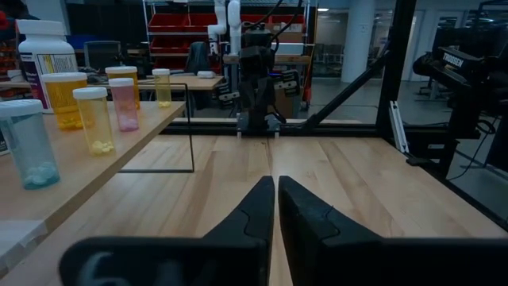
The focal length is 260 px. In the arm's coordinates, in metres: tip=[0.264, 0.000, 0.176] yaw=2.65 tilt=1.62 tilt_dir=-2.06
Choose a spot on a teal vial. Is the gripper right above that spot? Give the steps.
Teal vial: at (28, 143)
Where the gripper would land: below the image
Error right in the image ≈ -0.173 m
Error up in the image ≈ 0.074 m
Image right, in the arm's axes = (cos(yaw), sin(yaw)) = (cos(2.65), sin(2.65)) = (-0.882, 0.472)
Image up, in the arm's axes = (-sin(yaw), cos(yaw)) = (-0.472, -0.882)
Move = error right × image right + error up × image up = -0.173 × (-0.882, 0.472) + 0.074 × (-0.472, -0.882) = (0.118, -0.147) m
New position = tip + move = (0.264, 0.000) + (0.118, -0.147) = (0.382, -0.147) m
Distance to move = √(0.118² + (-0.147)²) = 0.189 m
Lined up (within 0.02 m)? 0.189 ≥ 0.02, so no
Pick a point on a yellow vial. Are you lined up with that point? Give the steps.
Yellow vial: at (96, 119)
Where the gripper would land: below the image
Error right in the image ≈ -0.159 m
Error up in the image ≈ 0.134 m
Image right, in the arm's axes = (cos(yaw), sin(yaw)) = (cos(2.65), sin(2.65)) = (-0.882, 0.472)
Image up, in the arm's axes = (-sin(yaw), cos(yaw)) = (-0.472, -0.882)
Move = error right × image right + error up × image up = -0.159 × (-0.882, 0.472) + 0.134 × (-0.472, -0.882) = (0.077, -0.193) m
New position = tip + move = (0.264, 0.000) + (0.077, -0.193) = (0.341, -0.193) m
Distance to move = √(0.077² + (-0.193)²) = 0.208 m
Lined up (within 0.02 m)? 0.208 ≥ 0.02, so no
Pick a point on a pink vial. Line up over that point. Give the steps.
Pink vial: at (124, 104)
Where the gripper would land: below the image
Error right in the image ≈ -0.169 m
Error up in the image ≈ 0.207 m
Image right, in the arm's axes = (cos(yaw), sin(yaw)) = (cos(2.65), sin(2.65)) = (-0.882, 0.472)
Image up, in the arm's axes = (-sin(yaw), cos(yaw)) = (-0.472, -0.882)
Move = error right × image right + error up × image up = -0.169 × (-0.882, 0.472) + 0.207 × (-0.472, -0.882) = (0.051, -0.262) m
New position = tip + move = (0.264, 0.000) + (0.051, -0.262) = (0.315, -0.262) m
Distance to move = √(0.051² + (-0.262)²) = 0.267 m
Already lined up (within 0.02 m)? 0.267 ≥ 0.02, so no
